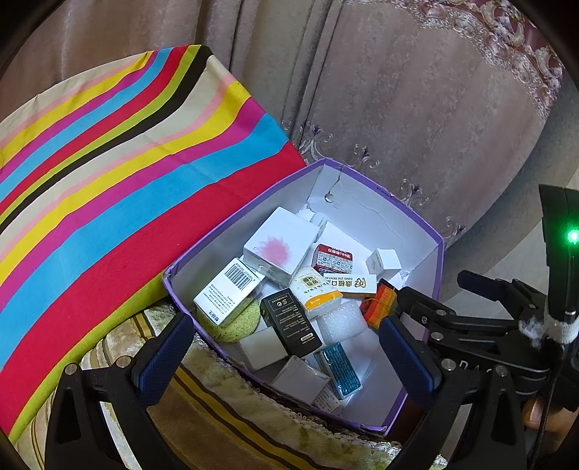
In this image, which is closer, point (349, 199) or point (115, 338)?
point (115, 338)

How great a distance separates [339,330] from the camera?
0.271 m

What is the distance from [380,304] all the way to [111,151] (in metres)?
0.507

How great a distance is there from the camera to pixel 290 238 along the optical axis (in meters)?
0.281

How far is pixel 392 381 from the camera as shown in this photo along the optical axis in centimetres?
18.9

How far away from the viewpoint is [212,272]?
24.9 centimetres

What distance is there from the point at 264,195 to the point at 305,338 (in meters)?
0.172

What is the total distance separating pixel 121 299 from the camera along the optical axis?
0.152 meters

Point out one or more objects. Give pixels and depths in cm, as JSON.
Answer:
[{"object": "black box", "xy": [291, 321], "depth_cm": 25.0}, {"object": "purple-rimmed white cardboard box", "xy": [415, 224], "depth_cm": 31.9}, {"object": "striped multicolour cushion", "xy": [119, 180], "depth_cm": 23.3}, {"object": "barcode carton", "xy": [227, 295], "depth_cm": 22.5}, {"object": "pink blot", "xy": [278, 249], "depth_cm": 26.8}, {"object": "yellow-brown striped cloth", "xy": [216, 415], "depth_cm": 9.5}]

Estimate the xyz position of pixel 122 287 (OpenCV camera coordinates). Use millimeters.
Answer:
(-145, 33, 158)

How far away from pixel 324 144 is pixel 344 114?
0.562 feet

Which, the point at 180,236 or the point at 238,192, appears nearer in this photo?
the point at 180,236

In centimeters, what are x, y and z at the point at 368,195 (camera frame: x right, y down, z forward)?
(13.9, -9.2, 34.7)

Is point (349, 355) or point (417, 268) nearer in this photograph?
point (349, 355)

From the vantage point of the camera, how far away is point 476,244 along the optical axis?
0.723 meters

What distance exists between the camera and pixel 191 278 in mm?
216

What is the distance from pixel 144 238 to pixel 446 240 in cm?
103.0

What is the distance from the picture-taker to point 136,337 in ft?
0.434
